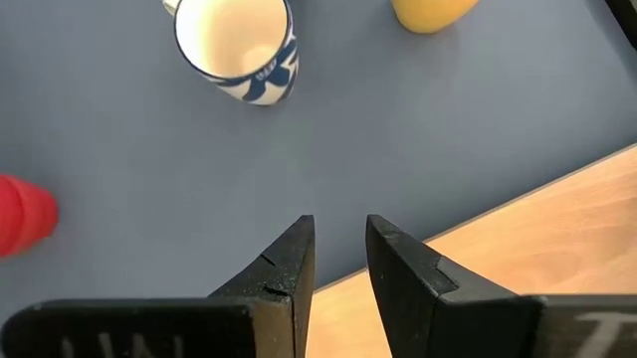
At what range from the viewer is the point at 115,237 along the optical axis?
33.6cm

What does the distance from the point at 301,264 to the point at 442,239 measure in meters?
0.23

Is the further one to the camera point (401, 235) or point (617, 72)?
point (617, 72)

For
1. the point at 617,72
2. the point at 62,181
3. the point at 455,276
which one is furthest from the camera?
the point at 62,181

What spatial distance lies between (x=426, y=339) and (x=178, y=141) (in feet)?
1.09

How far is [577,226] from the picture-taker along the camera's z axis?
0.26 m

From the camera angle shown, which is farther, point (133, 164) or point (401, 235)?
point (133, 164)

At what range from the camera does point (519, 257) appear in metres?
0.26

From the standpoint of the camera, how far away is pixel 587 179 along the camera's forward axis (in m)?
0.27

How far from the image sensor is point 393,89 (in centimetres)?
32.8

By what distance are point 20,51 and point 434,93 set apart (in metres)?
0.46

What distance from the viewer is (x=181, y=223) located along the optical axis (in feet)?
1.09

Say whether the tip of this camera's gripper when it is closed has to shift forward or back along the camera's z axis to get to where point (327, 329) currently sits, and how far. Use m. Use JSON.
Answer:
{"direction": "forward", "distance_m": 0.159}

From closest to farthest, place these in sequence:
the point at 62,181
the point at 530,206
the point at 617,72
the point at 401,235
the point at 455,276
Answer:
1. the point at 455,276
2. the point at 401,235
3. the point at 530,206
4. the point at 617,72
5. the point at 62,181

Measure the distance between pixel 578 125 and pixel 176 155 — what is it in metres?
0.40

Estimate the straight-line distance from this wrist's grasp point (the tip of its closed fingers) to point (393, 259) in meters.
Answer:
0.03

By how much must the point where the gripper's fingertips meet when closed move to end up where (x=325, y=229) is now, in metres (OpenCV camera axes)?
(-0.001, 0.030, 0.209)

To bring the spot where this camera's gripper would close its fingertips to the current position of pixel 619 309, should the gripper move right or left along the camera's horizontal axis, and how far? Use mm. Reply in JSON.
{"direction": "right", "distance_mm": 23}

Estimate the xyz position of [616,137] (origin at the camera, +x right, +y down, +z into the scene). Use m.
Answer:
(0.285, -0.039, 0.306)

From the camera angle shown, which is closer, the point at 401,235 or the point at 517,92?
the point at 401,235

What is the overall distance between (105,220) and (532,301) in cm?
39.1

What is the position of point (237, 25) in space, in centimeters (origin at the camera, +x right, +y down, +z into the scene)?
(-6.9, -13.5, 28.4)

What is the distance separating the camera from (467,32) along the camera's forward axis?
32.7 cm

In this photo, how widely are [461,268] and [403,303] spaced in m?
0.01

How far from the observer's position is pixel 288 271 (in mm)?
68

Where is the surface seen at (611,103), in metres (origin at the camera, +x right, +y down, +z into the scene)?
(0.284, -0.072, 0.309)

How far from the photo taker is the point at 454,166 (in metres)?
0.32
